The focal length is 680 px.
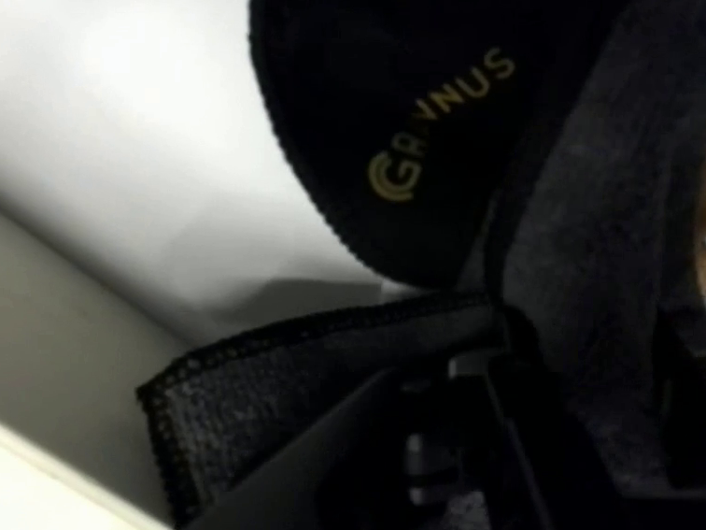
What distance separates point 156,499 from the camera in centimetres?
15.2

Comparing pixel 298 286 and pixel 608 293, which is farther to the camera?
pixel 298 286

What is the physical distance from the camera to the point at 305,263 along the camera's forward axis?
7.47 inches

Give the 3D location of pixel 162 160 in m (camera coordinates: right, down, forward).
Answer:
(-0.048, -0.027, 0.182)

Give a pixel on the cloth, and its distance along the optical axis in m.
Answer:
[612,157], 0.115 m

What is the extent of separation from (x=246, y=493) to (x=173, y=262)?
0.348 feet

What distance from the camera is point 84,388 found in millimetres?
161

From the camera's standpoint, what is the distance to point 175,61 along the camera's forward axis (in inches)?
6.82

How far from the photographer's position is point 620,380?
0.122 m

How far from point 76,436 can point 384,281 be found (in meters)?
0.082

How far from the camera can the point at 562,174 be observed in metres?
0.117

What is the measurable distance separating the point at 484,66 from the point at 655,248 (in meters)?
0.053

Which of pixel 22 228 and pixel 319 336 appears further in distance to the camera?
pixel 22 228

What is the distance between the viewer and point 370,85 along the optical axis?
14.7 cm

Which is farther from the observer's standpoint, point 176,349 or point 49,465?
point 176,349

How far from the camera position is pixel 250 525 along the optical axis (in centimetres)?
9.0

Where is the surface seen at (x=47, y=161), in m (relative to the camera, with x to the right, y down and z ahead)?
(-0.076, -0.026, 0.184)

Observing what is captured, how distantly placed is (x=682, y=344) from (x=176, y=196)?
128 mm
